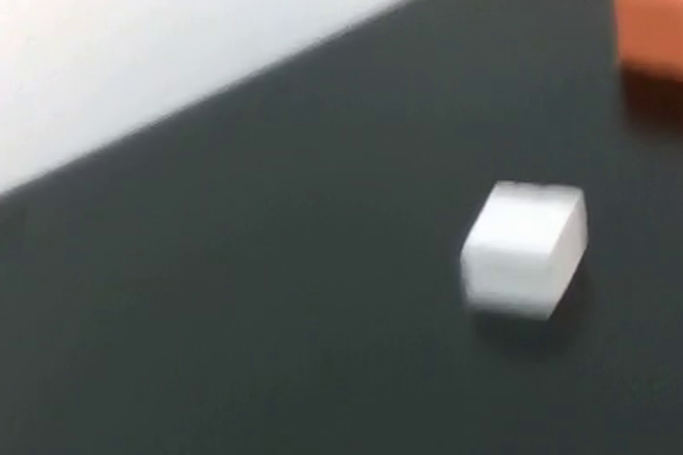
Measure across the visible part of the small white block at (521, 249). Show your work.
Real size ≈ 4.5 cm
Edge pixels: (465, 242), (581, 257)
Apparent size = √((581 - 465)² + (257 - 242)²) = 117 px
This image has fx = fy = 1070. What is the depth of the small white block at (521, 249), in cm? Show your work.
Depth = focal length · real size / apparent size = 1070 · 4.5 / 117 = 41.2 cm
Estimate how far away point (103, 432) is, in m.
0.429
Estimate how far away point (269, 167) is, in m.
0.530
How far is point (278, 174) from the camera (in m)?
0.524
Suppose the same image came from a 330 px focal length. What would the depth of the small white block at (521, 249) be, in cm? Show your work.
Depth = focal length · real size / apparent size = 330 · 4.5 / 117 = 12.7 cm
